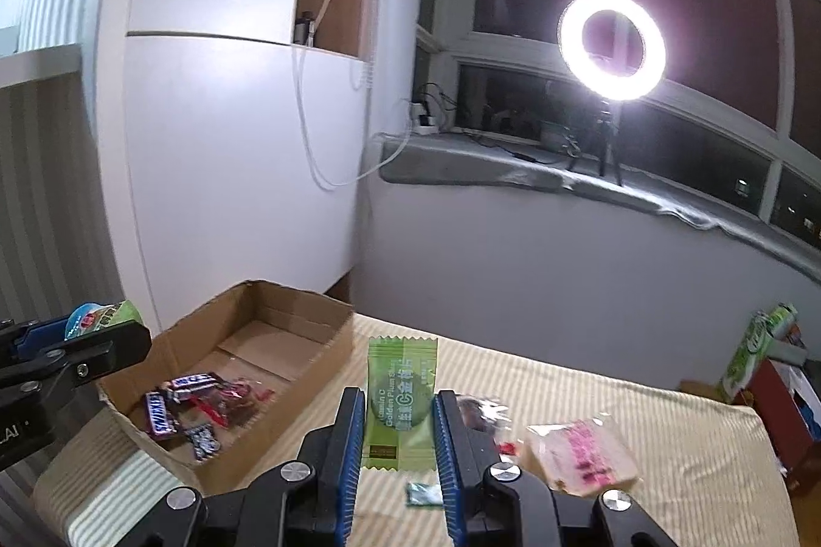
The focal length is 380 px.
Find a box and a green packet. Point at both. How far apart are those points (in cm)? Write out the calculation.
Box: pixel (286, 338), depth ≈ 44.8 cm
Green packet: pixel (400, 363), depth ≈ 11.3 cm
Gap in the image plane ≈ 13.6 cm
Depth gap = 44.8 − 11.3 = 33.5 cm
Straight-line distance = √(gap in the image plane² + depth gap²) = √(13.6² + 33.5²) = 36.2 cm
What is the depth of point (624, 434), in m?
0.339
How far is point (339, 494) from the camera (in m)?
0.073
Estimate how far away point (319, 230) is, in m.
0.739
